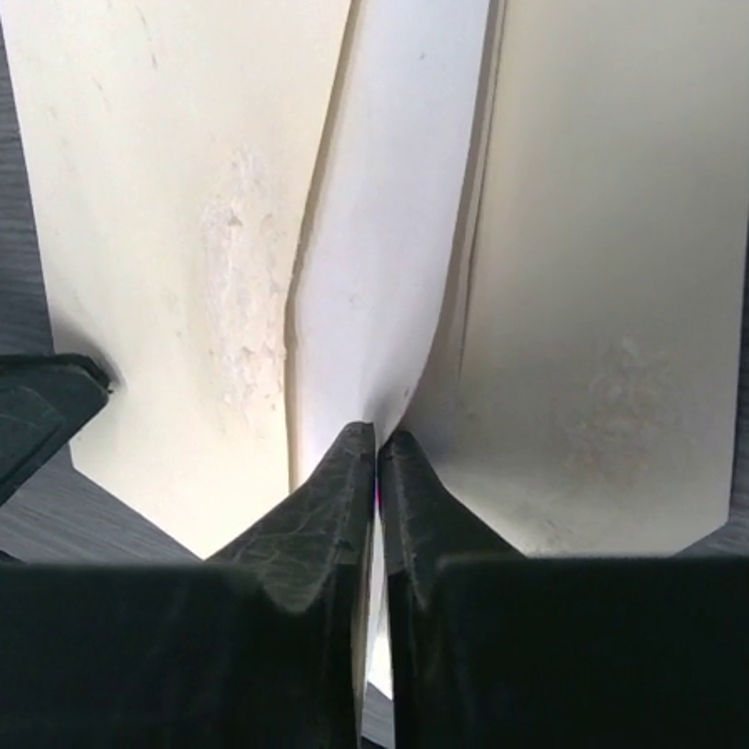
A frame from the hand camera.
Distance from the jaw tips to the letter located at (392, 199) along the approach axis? 0.6 in
